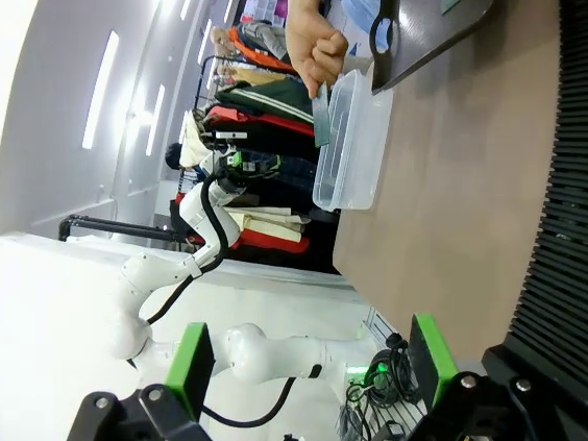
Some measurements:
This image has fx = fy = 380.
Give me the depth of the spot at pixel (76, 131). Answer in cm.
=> Approximately 278.2 cm.
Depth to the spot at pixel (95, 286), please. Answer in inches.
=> Approximately 73.7 in.
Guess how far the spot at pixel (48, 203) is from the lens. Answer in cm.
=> Approximately 247.2 cm.
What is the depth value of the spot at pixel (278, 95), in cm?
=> Approximately 192.4 cm.
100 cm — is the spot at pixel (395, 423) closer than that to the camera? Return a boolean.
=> True
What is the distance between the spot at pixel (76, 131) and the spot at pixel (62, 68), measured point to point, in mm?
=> Approximately 689 mm.
